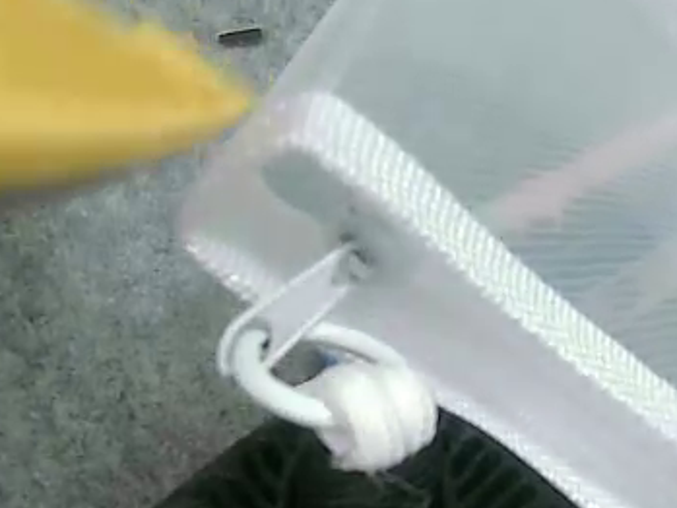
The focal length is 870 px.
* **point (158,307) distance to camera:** 27.7 centimetres.
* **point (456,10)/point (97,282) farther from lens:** Point (97,282).
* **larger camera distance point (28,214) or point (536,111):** Point (28,214).
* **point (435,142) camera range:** 19.7 centimetres.
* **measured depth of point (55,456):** 27.9 centimetres.
